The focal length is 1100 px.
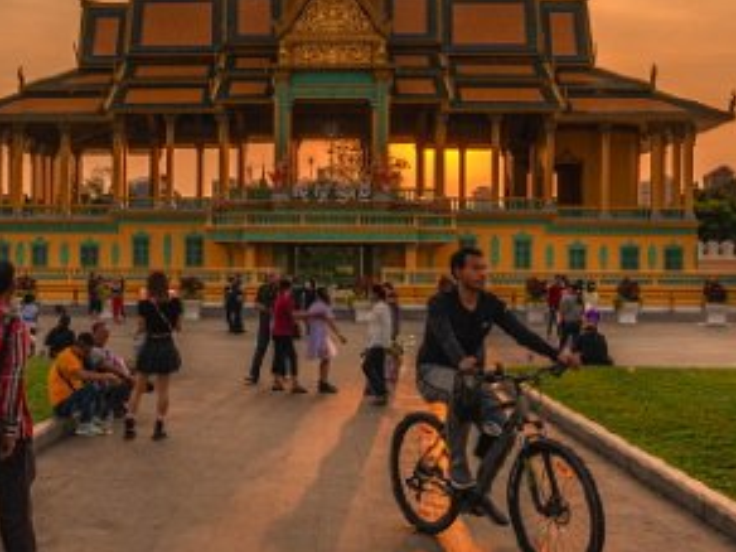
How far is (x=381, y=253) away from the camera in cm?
4399

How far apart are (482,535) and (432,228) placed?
36155mm

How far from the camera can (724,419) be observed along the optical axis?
1182cm

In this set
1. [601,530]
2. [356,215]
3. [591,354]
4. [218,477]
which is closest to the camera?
[601,530]

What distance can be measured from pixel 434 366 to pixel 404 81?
4336 cm

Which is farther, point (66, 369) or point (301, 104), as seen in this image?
point (301, 104)

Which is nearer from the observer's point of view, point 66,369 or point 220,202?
point 66,369

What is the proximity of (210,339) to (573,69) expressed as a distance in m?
34.1

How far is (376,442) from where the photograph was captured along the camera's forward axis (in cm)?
1091

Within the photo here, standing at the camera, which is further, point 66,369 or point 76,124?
point 76,124

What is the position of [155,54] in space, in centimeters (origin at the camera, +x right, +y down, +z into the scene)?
(-1020, -1059, 5136)

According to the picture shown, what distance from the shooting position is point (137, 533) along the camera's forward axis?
7.07 meters

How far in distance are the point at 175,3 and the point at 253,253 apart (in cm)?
1622

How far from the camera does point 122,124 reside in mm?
49060

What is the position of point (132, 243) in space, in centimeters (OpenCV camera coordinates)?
(-989, -139, 4503)

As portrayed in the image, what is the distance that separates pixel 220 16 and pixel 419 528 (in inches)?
1893

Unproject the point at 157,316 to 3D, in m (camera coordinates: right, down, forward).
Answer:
(-2.14, 0.40, 10.95)

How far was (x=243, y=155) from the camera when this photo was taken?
52.8m

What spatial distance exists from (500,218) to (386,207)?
4950 millimetres

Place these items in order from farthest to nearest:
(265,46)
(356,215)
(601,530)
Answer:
(265,46) → (356,215) → (601,530)

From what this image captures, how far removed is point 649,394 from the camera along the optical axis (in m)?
14.2

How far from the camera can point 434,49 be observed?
51373 millimetres

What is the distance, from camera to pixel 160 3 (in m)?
52.8
